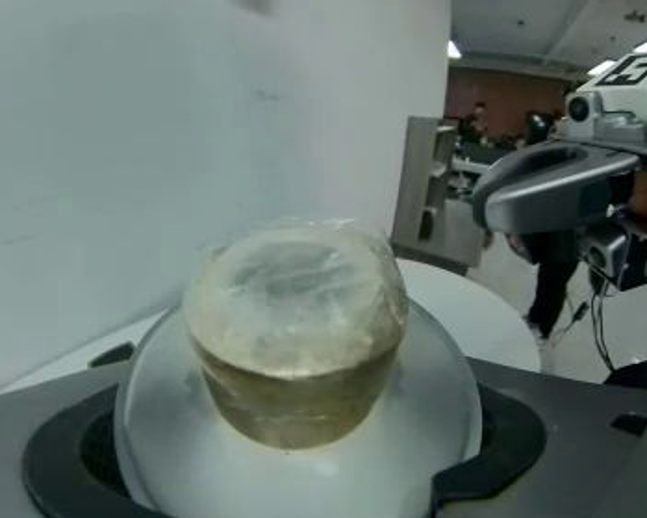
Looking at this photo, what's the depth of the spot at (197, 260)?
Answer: 18.0 inches
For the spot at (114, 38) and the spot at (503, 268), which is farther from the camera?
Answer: the spot at (503, 268)
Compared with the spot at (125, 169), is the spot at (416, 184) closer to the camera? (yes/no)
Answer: no
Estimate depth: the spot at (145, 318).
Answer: 15.8 inches
